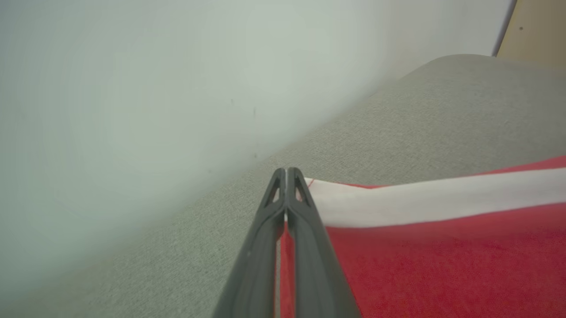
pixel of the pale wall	[132, 88]
